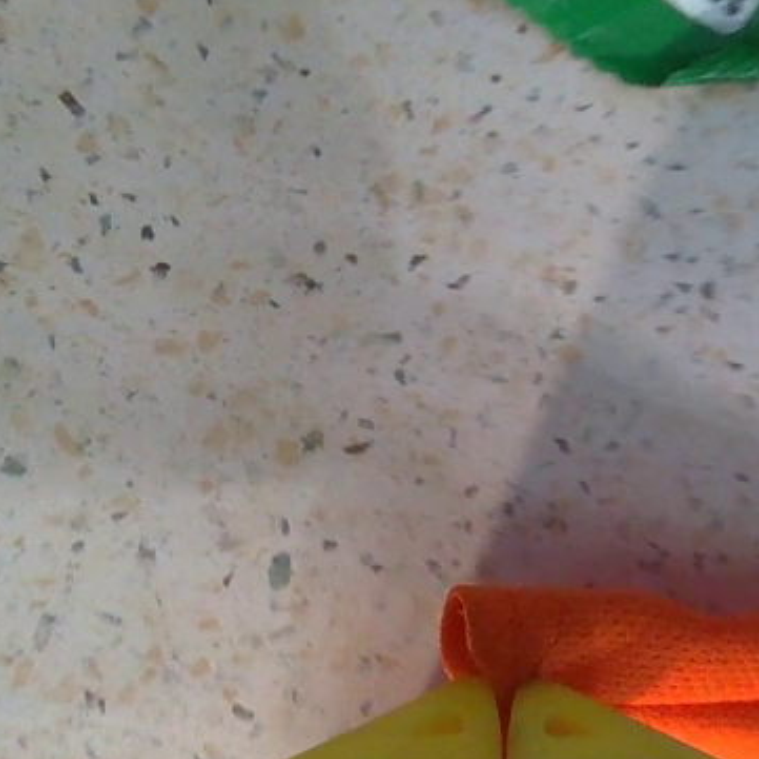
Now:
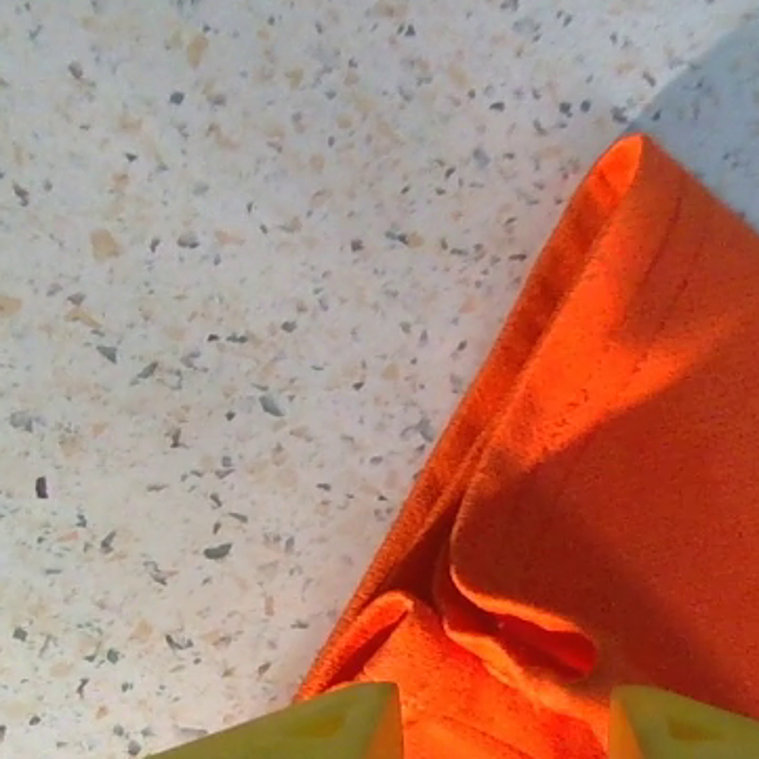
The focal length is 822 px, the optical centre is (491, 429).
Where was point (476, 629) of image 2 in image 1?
moved
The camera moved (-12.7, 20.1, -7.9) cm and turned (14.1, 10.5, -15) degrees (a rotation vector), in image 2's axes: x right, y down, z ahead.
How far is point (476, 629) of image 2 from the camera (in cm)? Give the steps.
Same point in image 1: it moved, so can't triangulate
Estimated depth ≈ 13.2 cm
